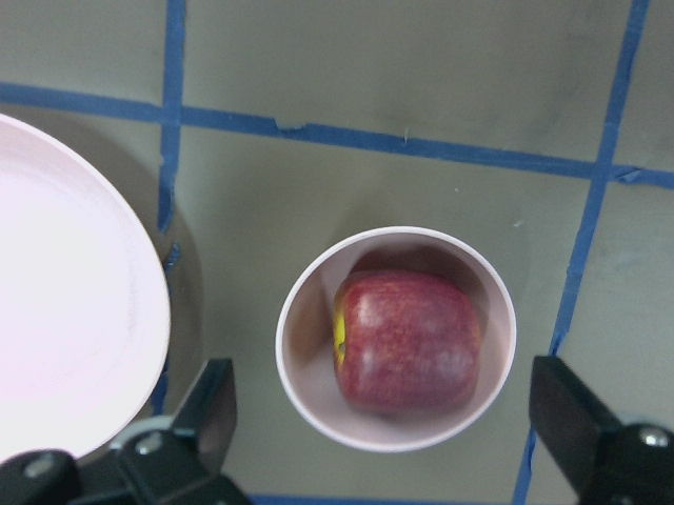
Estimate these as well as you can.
### What's the spatial distance between the spot at column 501, row 84 and the spot at column 540, row 98?
Options: 1.3cm | 2.4cm
2.4cm

### what depth is the spot at column 291, row 250 at
Options: 15.0cm | 28.1cm
28.1cm

### Estimate the real-world distance between the spot at column 291, row 250 and the spot at column 585, row 154.
Options: 17.7cm | 8.7cm | 35.8cm | 72.4cm
17.7cm

### What distance is the spot at column 501, row 84 from the camera at?
Options: 39.9cm | 26.8cm
26.8cm

### For this image, determine the depth of the spot at column 540, row 98.
Options: 27.1cm | 52.5cm
27.1cm

### How far apart are the spot at column 565, row 189 and the spot at column 162, row 162 in real space, point to point?
Options: 44.8cm | 22.6cm
22.6cm

